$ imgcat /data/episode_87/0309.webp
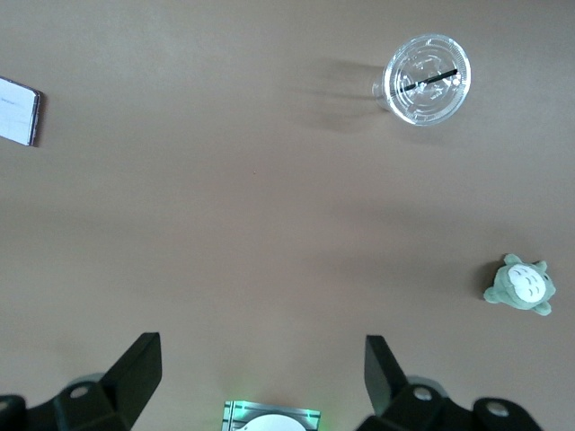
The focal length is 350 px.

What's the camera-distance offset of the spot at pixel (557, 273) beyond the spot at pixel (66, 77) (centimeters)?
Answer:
9.6 centimeters.
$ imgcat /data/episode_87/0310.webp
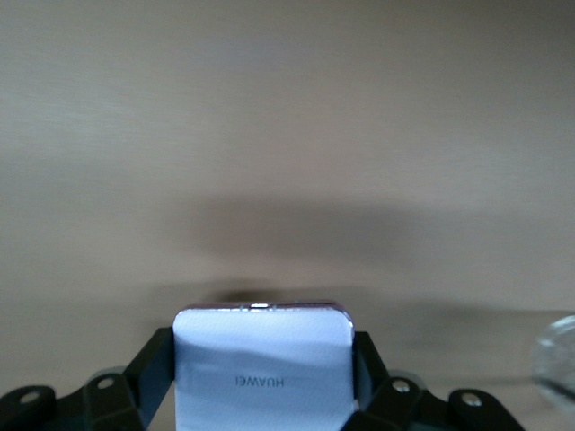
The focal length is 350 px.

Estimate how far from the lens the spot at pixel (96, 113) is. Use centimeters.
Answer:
16.8 centimeters.
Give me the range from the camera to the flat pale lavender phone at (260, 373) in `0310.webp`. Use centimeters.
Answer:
13.8 centimeters.
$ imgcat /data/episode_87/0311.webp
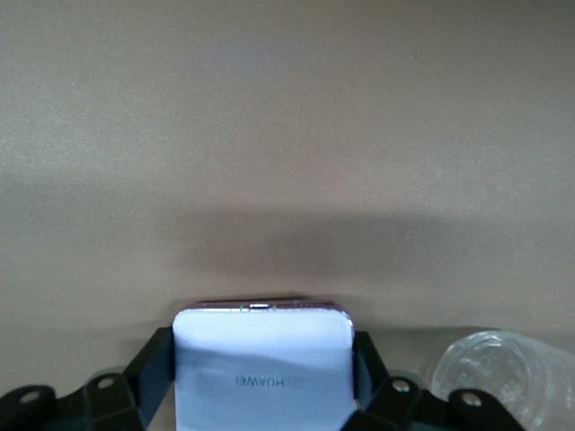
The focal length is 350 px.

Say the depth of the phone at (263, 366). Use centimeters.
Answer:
13.8 centimeters.
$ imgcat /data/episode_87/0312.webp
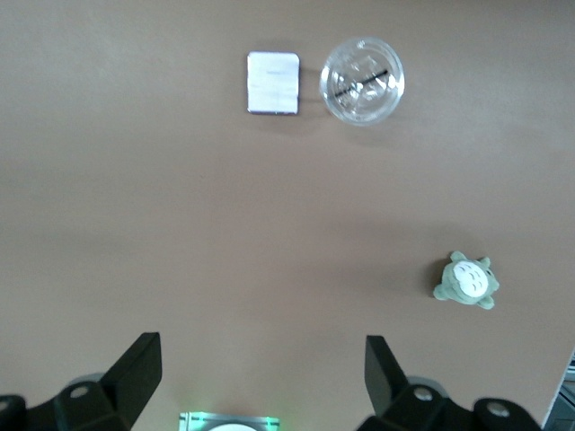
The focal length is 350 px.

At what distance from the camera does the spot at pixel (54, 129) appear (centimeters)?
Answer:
52.4 centimeters.
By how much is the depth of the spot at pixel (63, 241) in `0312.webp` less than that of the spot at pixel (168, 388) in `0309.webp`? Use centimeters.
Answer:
12.4 centimeters.
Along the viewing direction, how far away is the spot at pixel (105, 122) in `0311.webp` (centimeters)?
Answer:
14.7 centimeters.
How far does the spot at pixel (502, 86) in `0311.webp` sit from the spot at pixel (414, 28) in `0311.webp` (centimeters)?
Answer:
5.2 centimeters.
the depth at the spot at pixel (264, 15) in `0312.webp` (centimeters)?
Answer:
50.8 centimeters.
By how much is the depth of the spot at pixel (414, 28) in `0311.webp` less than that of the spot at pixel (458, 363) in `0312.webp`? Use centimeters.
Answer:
53.5 centimeters.
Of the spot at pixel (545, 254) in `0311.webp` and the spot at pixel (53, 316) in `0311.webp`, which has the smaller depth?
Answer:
The spot at pixel (53, 316) in `0311.webp`.
